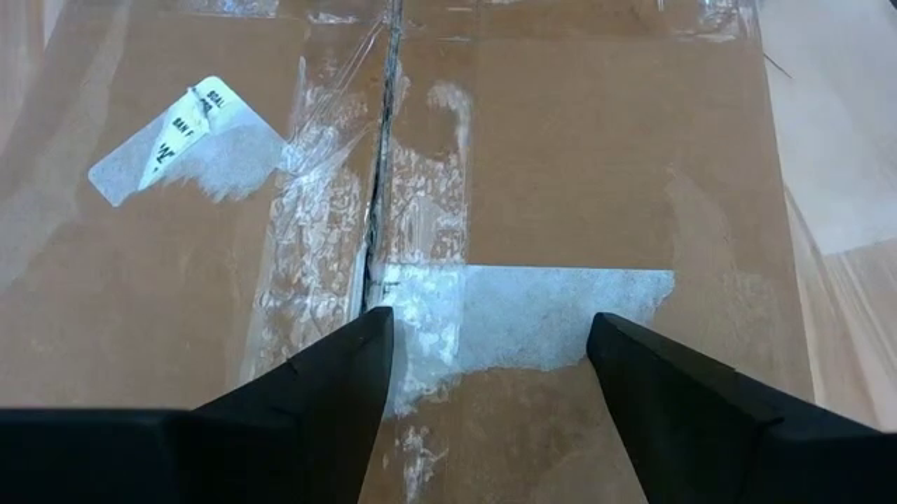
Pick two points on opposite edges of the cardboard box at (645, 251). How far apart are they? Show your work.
Actual span ≈ 11.0 cm
Opposite edges: (377, 251), (791, 251)
Apparent span = 791 − 377 = 414 px
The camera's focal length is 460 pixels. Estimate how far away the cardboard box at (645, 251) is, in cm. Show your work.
Depth = focal length × actual span / apparent span = 460 × 11.0 / 414 = 12.2 cm
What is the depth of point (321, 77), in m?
0.14
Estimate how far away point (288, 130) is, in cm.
13.2
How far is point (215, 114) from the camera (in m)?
0.14
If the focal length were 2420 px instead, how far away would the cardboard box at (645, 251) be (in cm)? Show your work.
Depth = focal length × actual span / apparent span = 2420 × 11.0 / 414 = 64.3 cm
